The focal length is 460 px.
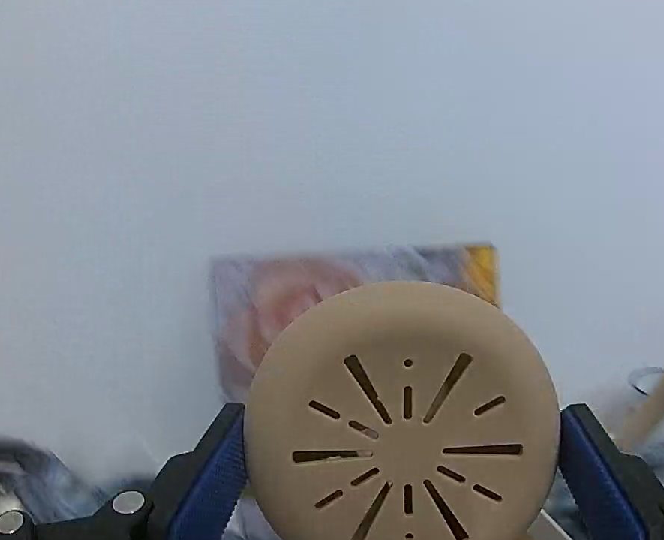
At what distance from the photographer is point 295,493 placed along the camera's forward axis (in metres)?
0.10

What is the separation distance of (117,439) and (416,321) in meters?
0.53

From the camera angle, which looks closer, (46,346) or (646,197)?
(46,346)

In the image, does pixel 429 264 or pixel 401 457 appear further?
pixel 429 264

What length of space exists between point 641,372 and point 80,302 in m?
0.75

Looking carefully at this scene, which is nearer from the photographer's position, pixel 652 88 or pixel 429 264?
pixel 429 264

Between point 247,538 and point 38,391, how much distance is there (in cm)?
31.3

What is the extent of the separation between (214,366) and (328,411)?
431 millimetres

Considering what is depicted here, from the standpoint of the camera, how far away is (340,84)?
483 millimetres

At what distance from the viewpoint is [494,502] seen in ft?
0.31

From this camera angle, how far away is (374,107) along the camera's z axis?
49.1 cm

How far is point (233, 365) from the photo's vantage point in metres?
0.46

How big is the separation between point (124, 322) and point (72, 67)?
11.80 inches

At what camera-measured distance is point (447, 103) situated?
1.643 feet

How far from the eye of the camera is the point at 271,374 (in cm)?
10.7

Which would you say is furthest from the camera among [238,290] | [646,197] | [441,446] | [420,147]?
[646,197]

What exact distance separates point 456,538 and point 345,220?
0.43 m

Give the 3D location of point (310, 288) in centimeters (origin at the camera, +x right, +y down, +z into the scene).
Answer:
(-2.2, 1.9, 47.0)

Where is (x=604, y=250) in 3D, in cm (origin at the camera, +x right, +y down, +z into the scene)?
(37.3, -3.0, 55.7)

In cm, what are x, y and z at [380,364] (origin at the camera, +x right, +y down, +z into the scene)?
(1.1, 2.2, 10.4)

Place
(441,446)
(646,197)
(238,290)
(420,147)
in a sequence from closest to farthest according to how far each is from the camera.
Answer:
(441,446) < (238,290) < (420,147) < (646,197)

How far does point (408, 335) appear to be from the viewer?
104mm

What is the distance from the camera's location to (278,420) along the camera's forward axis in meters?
0.10
